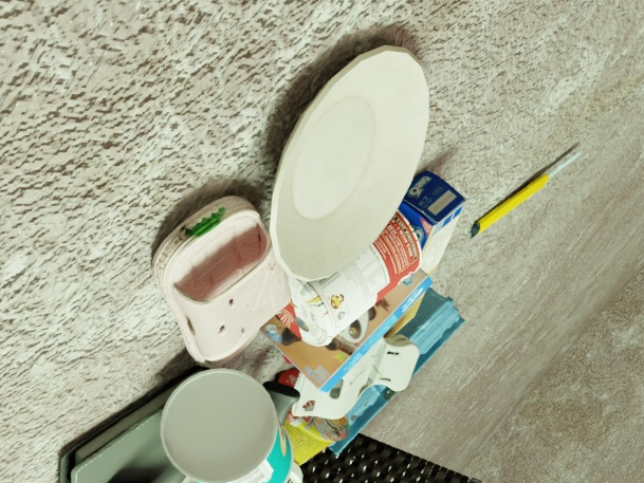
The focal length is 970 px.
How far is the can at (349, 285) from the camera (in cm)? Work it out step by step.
Edges: (289, 329), (413, 228)
Actual span parallel to the image plane ≈ 14.1 cm
Span in pixels = √((413 - 289)² + (329 - 228)²) = 160 px
Depth = focal length · actual span / span in pixels = 970 · 14.1 / 160 = 85.5 cm
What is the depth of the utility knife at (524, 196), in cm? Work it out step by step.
Edges: (470, 234), (580, 149)
Actual span parallel to the image plane ≈ 18.1 cm
Span in pixels = √((580 - 470)² + (234 - 149)²) = 139 px
Depth = focal length · actual span / span in pixels = 970 · 18.1 / 139 = 126.3 cm
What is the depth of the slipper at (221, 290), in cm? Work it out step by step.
Edges: (192, 214), (250, 342)
Actual span parallel to the image plane ≈ 11.2 cm
Span in pixels = √((250 - 192)² + (342 - 214)²) = 141 px
Depth = focal length · actual span / span in pixels = 970 · 11.2 / 141 = 77.0 cm
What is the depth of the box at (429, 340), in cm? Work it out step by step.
Edges: (448, 297), (339, 454)
Actual span parallel to the image plane ≈ 23.2 cm
Span in pixels = √((448 - 339)² + (454 - 297)²) = 191 px
Depth = focal length · actual span / span in pixels = 970 · 23.2 / 191 = 117.8 cm
